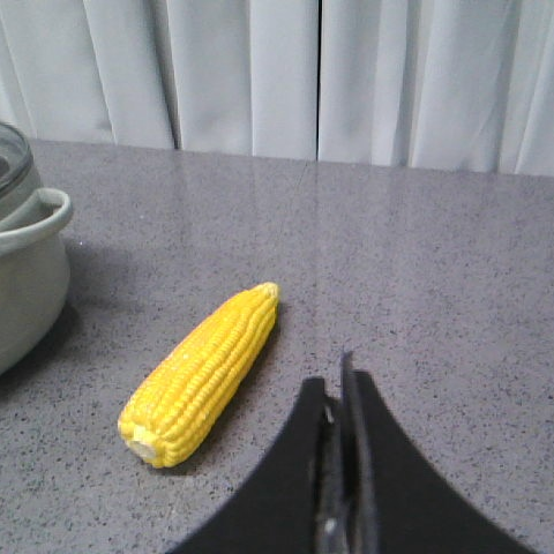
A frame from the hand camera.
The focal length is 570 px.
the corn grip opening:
48 millimeters.
